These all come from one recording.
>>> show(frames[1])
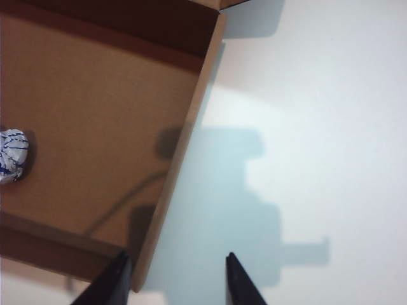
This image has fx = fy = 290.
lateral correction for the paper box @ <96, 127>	Left by 8 centimetres
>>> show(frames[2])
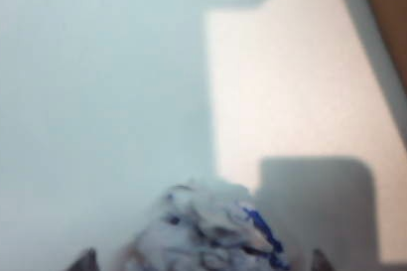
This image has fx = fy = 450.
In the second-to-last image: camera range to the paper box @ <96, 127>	24 centimetres
